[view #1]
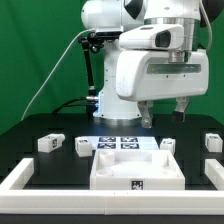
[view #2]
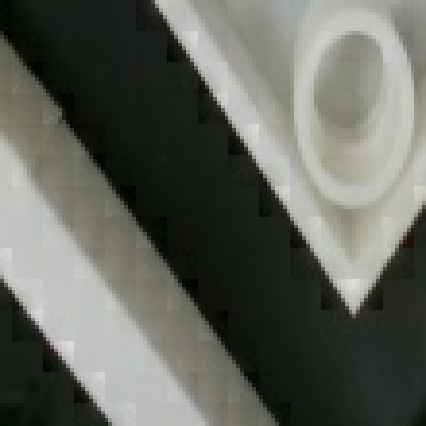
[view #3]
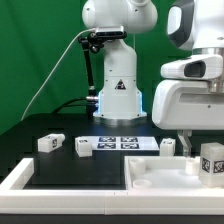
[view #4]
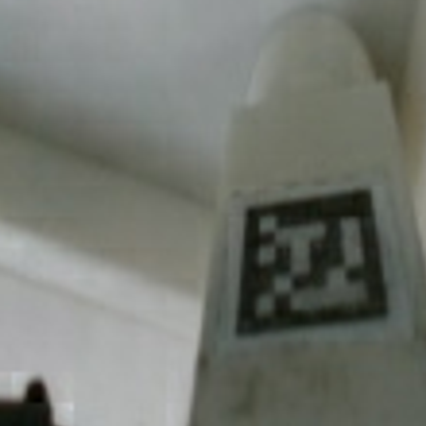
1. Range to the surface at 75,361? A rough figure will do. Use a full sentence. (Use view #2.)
The z-distance from the camera to the surface at 75,361 is 193 millimetres.
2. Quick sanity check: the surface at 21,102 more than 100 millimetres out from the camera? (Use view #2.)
yes
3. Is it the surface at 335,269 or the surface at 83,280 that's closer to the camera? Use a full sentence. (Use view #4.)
The nearer to the camera, of the surface at 335,269 and the surface at 83,280, is the surface at 335,269.
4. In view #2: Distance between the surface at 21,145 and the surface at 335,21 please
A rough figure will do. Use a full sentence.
Between the surface at 21,145 and the surface at 335,21, the distance is 94 millimetres.
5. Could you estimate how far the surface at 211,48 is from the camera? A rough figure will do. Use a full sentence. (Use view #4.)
The surface at 211,48 sits 144 millimetres from the camera.
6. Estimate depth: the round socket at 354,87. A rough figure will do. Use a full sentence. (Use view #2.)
From the look of it, the round socket at 354,87 is 189 millimetres from the camera.
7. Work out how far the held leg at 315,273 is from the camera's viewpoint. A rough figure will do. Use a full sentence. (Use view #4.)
The estimated depth of the held leg at 315,273 from the camera is 85 millimetres.
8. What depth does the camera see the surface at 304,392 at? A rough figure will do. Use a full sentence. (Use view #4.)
Relative to the camera, the surface at 304,392 sits at a depth of 73 millimetres.
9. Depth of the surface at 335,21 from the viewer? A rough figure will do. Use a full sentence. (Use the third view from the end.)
The surface at 335,21 sits 161 millimetres from the camera.
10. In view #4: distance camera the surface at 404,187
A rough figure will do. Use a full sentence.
The image puts the surface at 404,187 at a depth of 92 millimetres.
